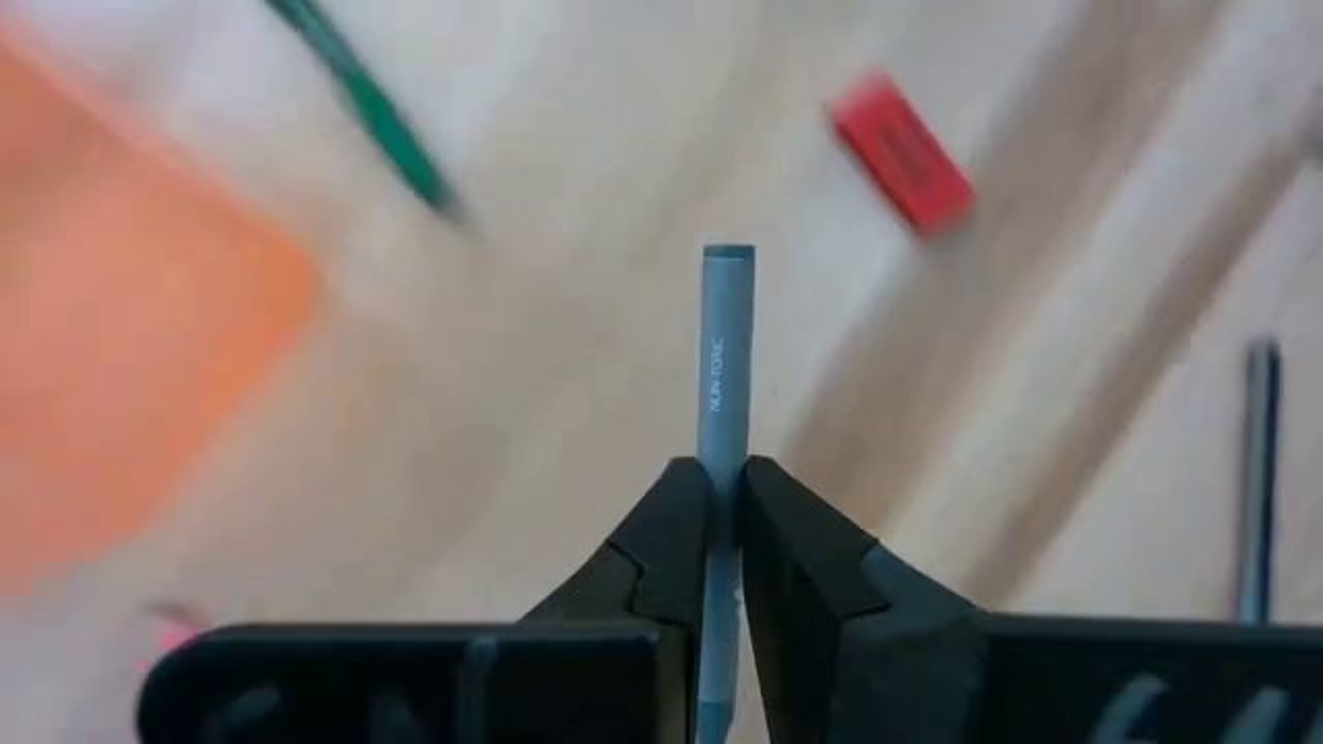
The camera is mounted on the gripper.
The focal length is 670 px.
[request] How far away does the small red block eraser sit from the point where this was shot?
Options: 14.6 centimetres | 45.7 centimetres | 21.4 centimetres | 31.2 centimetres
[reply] 21.4 centimetres
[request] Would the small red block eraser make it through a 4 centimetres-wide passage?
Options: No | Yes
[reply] Yes
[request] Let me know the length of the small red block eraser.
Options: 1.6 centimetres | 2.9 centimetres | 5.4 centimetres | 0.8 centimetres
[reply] 5.4 centimetres
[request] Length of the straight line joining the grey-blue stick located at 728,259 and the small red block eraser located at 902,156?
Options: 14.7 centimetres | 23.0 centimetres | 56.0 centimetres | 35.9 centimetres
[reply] 14.7 centimetres
